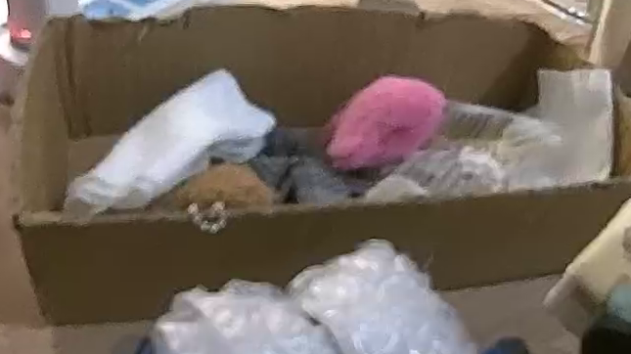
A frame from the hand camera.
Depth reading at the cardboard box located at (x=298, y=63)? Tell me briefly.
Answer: The z-distance from the camera to the cardboard box located at (x=298, y=63) is 28.7 centimeters.
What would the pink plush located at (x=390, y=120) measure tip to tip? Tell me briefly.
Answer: Physically, the pink plush located at (x=390, y=120) is about 5.3 centimeters in length.
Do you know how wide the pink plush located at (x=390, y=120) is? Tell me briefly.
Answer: Measured across, the pink plush located at (x=390, y=120) comes to 3.4 centimeters.
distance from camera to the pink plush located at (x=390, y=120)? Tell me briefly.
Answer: The range from the camera to the pink plush located at (x=390, y=120) is 23.5 centimeters.
